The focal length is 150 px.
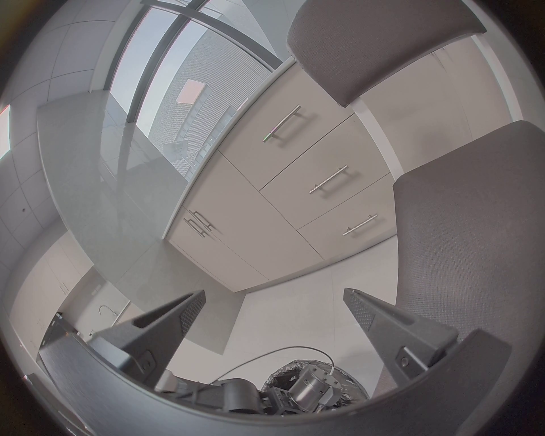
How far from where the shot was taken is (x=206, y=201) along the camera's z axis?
62.7 centimetres

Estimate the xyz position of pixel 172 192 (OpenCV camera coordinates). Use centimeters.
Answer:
(-84.3, -21.8, 109.2)

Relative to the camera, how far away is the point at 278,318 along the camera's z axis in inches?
28.51

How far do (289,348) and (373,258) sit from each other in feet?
1.870

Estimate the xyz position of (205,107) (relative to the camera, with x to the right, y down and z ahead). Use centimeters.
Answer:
(-47.9, -80.7, 84.9)

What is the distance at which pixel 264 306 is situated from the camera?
87.5 centimetres

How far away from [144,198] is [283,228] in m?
1.051

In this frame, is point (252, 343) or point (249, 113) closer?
point (249, 113)

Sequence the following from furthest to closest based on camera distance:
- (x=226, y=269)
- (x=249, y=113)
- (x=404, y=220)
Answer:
(x=226, y=269)
(x=249, y=113)
(x=404, y=220)

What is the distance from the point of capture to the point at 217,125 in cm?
92.3

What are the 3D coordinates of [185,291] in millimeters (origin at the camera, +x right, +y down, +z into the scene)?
(-568, 478, 820)

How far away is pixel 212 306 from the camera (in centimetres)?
88.8

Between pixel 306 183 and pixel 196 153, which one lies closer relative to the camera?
pixel 306 183

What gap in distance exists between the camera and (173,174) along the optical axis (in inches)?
46.02

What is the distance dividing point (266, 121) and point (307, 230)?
1.408ft

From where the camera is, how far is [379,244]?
0.611m

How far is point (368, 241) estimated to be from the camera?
610 millimetres

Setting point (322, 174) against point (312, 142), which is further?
point (322, 174)

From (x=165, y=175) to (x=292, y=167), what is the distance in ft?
3.990

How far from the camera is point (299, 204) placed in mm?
535

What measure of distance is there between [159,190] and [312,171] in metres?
1.179

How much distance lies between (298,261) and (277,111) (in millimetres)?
636

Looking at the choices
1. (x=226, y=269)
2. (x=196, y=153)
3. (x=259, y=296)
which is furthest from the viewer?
(x=196, y=153)
